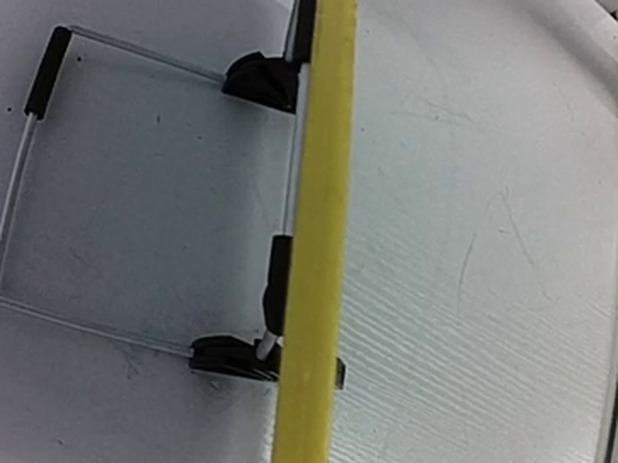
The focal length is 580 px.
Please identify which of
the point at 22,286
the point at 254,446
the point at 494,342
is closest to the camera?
the point at 22,286

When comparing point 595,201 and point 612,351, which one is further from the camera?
point 595,201

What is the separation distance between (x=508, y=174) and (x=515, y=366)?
14.3 cm

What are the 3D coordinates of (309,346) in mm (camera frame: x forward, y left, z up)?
(63, 0, -13)

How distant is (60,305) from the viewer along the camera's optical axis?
245 millimetres

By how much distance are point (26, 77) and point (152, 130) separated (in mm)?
75

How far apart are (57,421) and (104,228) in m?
0.094

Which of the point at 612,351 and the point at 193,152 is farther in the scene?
the point at 612,351

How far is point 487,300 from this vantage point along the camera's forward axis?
35.8cm

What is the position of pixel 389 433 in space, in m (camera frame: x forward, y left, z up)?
(0.296, -0.043, -0.108)

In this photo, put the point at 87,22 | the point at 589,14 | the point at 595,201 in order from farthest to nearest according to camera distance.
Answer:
the point at 589,14 → the point at 595,201 → the point at 87,22

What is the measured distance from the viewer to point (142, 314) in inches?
10.29

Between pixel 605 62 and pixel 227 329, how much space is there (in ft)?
1.696

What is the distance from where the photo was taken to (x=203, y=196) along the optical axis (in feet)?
0.973

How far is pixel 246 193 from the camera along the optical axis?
12.14 inches

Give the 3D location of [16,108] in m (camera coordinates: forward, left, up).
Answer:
(0.266, 0.149, 0.062)

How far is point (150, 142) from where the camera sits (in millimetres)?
294

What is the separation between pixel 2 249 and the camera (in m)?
0.241

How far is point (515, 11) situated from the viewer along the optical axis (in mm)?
508

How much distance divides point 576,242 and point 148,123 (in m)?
0.327

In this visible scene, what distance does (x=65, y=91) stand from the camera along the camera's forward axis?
0.281m

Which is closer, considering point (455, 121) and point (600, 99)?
point (455, 121)
